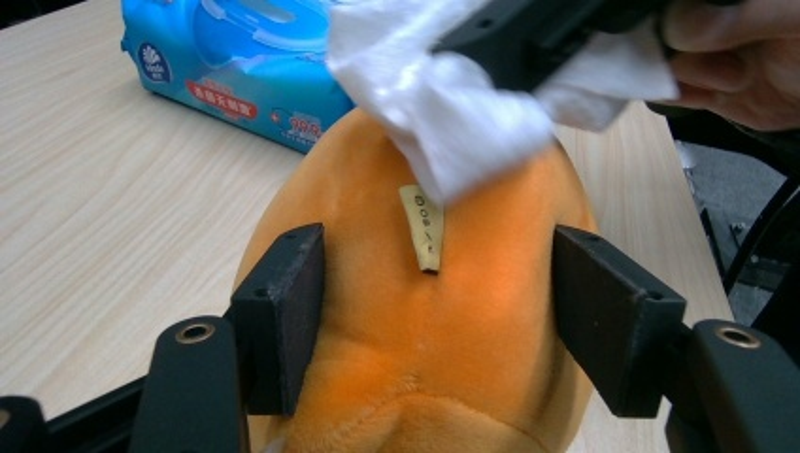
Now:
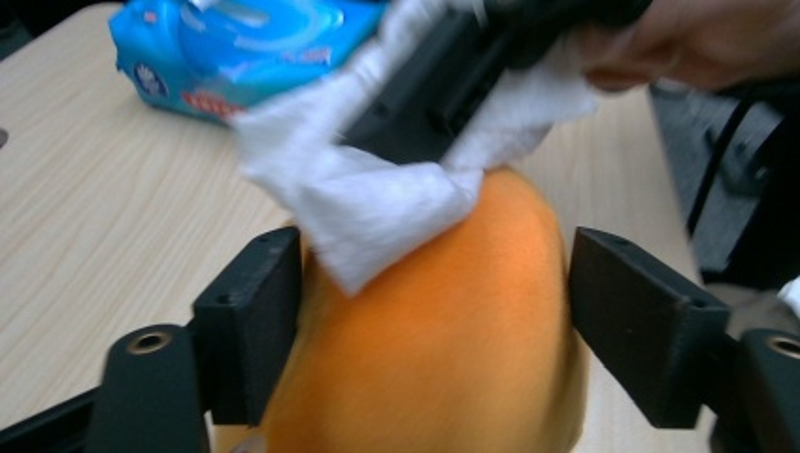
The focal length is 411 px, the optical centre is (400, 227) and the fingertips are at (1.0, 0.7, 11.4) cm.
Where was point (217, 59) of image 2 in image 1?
[232, 47]
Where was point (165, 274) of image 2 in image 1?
[126, 272]
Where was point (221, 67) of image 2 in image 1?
[235, 55]
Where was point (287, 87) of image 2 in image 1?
[303, 86]
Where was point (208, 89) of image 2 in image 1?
[216, 79]
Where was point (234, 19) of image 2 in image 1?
[256, 13]
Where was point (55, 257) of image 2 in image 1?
out of view
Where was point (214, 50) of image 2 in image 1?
[229, 38]
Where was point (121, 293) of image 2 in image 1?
[67, 288]
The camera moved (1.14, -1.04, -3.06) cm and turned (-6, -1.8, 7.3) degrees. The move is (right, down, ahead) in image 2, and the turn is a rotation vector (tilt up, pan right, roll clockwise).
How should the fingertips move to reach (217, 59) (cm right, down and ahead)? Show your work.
Match in image 1: (232, 47)
Lens distortion: small
With the camera's turn undone = (232, 47) rotated by (6, 1.8, -7.3) degrees = (214, 20)
Disparity in y = 20 − 59 = -39 px
Pixels from centre = 20 − 227 = -207 px
Depth = (focal length × move down − pixels from centre × move ahead) / disparity = (411 × (-1.04) − (-207) × (-3.06)) / (-39) = (-427.44 − 633.42) / (-39) = -1060.86 / (-39) = 27.2 cm
Right of the camera = (x − centre x) × depth / focal length = (217 − 400) × 27.2 / 411 = -12.1 cm
Down from the camera = (y − centre y) × depth / focal length = (59 − 227) × 27.2 / 411 = -11.1 cm
From the fingertips = (right, down, depth) − fingertips = (-12.1, -11.1, 27.2) − (1.0, 0.7, 11.4) = (-13.1, -11.8, 15.8) cm
Between the fingers? no
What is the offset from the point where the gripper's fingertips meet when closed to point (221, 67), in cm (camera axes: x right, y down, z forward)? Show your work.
Match in image 1: (235, 55)
Lens distortion: small
With the camera's turn undone = (235, 55) rotated by (6, 1.8, -7.3) degrees = (218, 28)
Disparity in y = 28 − 67 = -39 px
Pixels from centre = 28 − 227 = -199 px
Depth = (focal length × move down − pixels from centre × move ahead) / disparity = (411 × (-1.04) − (-199) × (-3.06)) / (-39) = (-427.44 − 608.94) / (-39) = -1036.38 / (-39) = 26.6 cm
Right of the camera = (x − centre x) × depth / focal length = (221 − 400) × 26.6 / 411 = -11.6 cm
Down from the camera = (y − centre y) × depth / focal length = (67 − 227) × 26.6 / 411 = -10.4 cm
From the fingertips = (right, down, depth) − fingertips = (-11.6, -10.4, 26.6) − (1.0, 0.7, 11.4) = (-12.6, -11.1, 15.2) cm
Between the fingers? no
